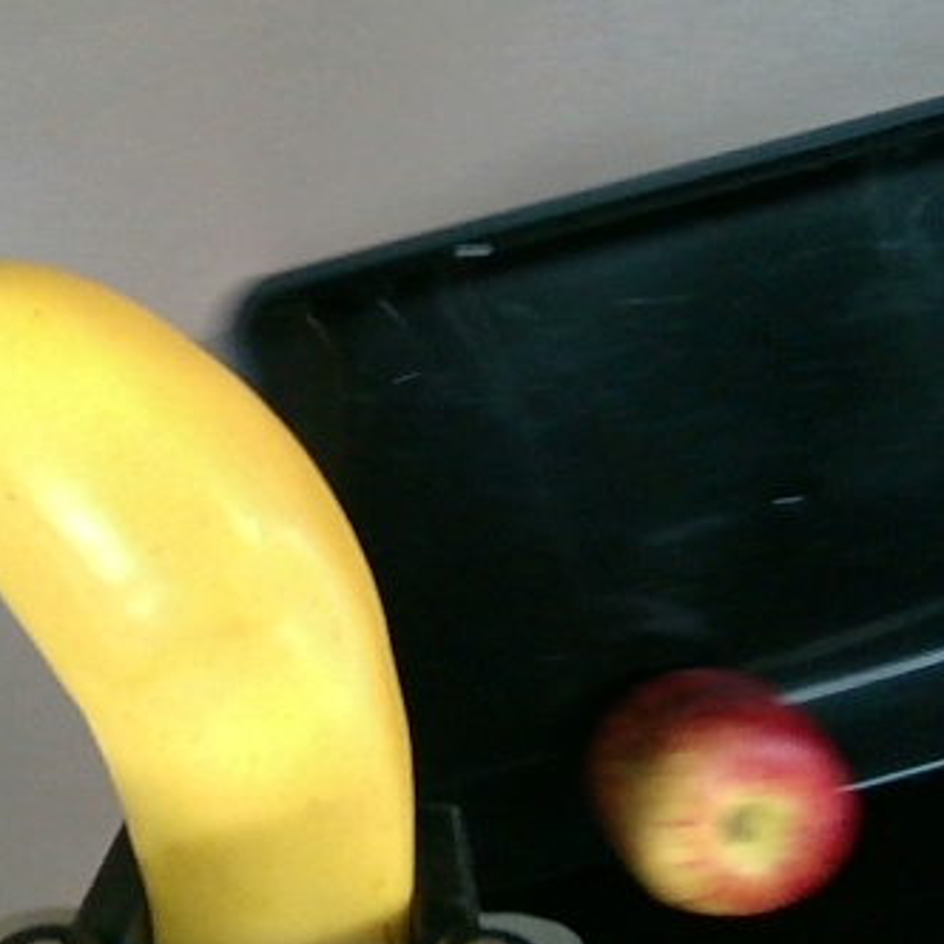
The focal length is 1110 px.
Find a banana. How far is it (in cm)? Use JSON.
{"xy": [120, 490], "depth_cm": 12.0}
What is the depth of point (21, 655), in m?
0.372
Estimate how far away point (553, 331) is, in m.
0.355
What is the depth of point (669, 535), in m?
0.372
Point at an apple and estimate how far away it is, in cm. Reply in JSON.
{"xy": [723, 791], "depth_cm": 32.1}
